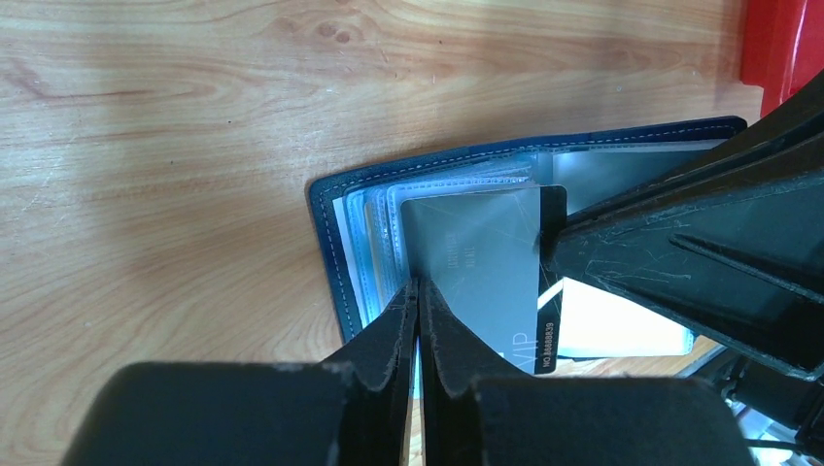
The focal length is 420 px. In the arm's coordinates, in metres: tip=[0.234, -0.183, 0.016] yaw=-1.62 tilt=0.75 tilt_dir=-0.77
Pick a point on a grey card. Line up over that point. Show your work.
Grey card: at (473, 264)
Spot straight below the gripper: (392, 269)
Error right in the image ≈ 0.021 m
Error up in the image ≈ 0.006 m
Image right, in the arm's axes = (cos(yaw), sin(yaw)) = (cos(-1.62), sin(-1.62)) = (-0.049, -0.999)
Image up, in the arm's axes = (-sin(yaw), cos(yaw)) = (0.999, -0.049)
Move = error right × image right + error up × image up = 0.021 × (-0.049, -0.999) + 0.006 × (0.999, -0.049) = (0.005, -0.021) m
Target = tip + move = (0.234, -0.183) + (0.005, -0.021) = (0.239, -0.204) m
Distance to move = √(0.005² + (-0.021)²) = 0.022 m
Already lined up (within 0.02 m)? 0.022 ≥ 0.02, so no
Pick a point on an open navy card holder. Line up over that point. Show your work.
Open navy card holder: at (328, 225)
Spot straight below the gripper: (392, 269)
Error right in the image ≈ -0.026 m
Error up in the image ≈ 0.023 m
Image right, in the arm's axes = (cos(yaw), sin(yaw)) = (cos(-1.62), sin(-1.62)) = (-0.049, -0.999)
Image up, in the arm's axes = (-sin(yaw), cos(yaw)) = (0.999, -0.049)
Move = error right × image right + error up × image up = -0.026 × (-0.049, -0.999) + 0.023 × (0.999, -0.049) = (0.024, 0.025) m
Target = tip + move = (0.234, -0.183) + (0.024, 0.025) = (0.258, -0.158) m
Distance to move = √(0.024² + 0.025²) = 0.035 m
Already lined up (within 0.02 m)? 0.035 ≥ 0.02, so no
